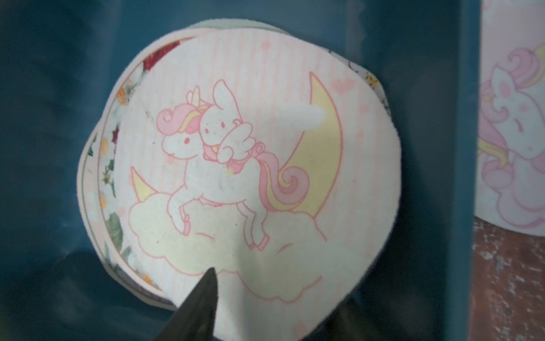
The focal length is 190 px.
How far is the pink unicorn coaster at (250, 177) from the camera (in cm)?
12.6
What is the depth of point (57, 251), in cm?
14.6
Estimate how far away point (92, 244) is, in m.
0.151
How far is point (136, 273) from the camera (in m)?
0.133
